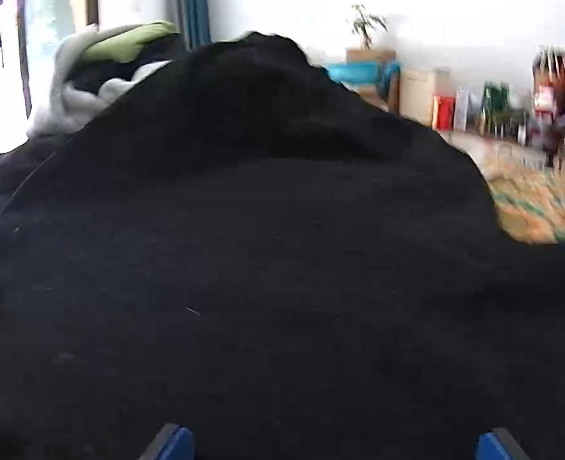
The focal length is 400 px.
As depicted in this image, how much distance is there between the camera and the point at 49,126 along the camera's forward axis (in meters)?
0.472

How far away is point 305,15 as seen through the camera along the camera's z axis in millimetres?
2573

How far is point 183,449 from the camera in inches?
3.86

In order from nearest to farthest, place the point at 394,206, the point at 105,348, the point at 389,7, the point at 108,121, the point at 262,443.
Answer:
the point at 262,443
the point at 105,348
the point at 394,206
the point at 108,121
the point at 389,7

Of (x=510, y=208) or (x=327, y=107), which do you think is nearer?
(x=510, y=208)

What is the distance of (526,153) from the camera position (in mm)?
1793

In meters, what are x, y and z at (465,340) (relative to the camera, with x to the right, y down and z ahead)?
(0.074, 0.043, 0.142)

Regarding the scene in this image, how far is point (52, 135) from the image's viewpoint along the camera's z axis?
478 mm

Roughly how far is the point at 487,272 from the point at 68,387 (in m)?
0.197

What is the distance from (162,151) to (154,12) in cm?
283.7

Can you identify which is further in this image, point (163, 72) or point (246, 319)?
point (163, 72)

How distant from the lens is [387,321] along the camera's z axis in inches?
6.00

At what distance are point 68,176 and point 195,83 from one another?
0.160 metres

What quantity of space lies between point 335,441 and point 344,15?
2.834 meters

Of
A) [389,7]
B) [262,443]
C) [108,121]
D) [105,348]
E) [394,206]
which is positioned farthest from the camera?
[389,7]

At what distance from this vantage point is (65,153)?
35.3cm

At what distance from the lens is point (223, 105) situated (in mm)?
397

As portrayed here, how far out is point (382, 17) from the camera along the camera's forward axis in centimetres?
233.4

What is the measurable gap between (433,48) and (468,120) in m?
0.577

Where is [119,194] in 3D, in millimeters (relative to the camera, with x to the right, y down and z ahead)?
(-144, -37, 330)

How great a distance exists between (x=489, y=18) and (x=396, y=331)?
8.608 feet

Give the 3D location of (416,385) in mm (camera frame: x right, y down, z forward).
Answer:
(46, 53, 124)

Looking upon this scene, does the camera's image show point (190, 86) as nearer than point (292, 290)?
No
